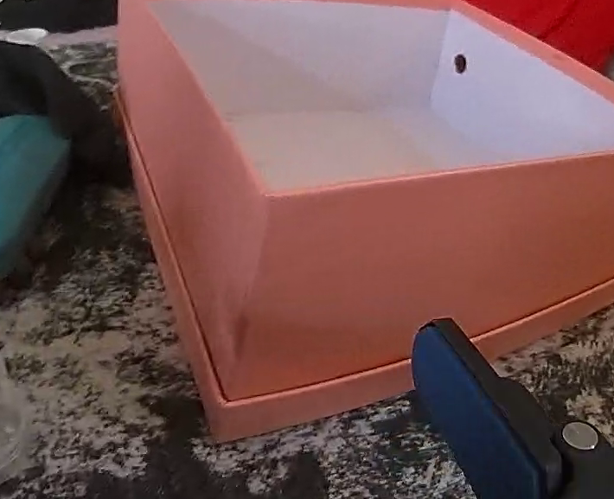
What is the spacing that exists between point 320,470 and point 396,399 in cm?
5.7

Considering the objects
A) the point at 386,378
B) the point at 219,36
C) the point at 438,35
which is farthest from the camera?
the point at 438,35

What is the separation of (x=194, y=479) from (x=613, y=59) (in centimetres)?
72.4

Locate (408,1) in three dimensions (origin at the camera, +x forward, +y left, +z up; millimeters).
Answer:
(482, -109, 238)

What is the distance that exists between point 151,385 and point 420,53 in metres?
0.438

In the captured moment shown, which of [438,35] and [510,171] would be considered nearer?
[510,171]

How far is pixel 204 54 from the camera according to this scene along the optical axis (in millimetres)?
431

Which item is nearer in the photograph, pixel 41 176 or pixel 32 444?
pixel 32 444

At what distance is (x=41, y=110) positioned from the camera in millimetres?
330

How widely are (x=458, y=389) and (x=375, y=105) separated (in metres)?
0.488

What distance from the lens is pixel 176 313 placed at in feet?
0.859

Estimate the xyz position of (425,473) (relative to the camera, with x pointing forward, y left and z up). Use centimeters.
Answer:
(23.6, -6.0, -10.7)

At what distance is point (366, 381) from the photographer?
0.237 m

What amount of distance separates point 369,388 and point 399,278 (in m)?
0.067

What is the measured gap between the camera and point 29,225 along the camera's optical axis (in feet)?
0.836

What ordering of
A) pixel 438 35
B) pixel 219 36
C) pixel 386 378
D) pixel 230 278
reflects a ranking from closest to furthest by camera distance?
pixel 230 278 → pixel 386 378 → pixel 219 36 → pixel 438 35

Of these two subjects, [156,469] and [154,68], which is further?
[154,68]

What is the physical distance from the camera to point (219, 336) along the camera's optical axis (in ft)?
0.673

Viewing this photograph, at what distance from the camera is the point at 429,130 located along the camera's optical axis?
0.535 meters

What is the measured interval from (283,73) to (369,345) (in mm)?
330

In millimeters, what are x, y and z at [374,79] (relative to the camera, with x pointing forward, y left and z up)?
(527, -73, 170)

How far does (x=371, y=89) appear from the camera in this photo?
534 mm

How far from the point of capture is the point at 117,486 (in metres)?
0.199
